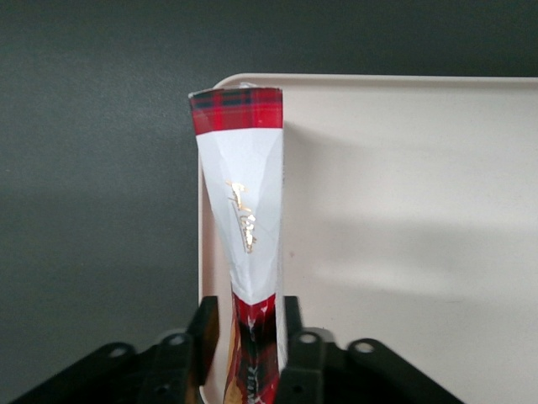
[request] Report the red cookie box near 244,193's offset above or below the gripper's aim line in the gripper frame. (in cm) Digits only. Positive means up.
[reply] +6.2
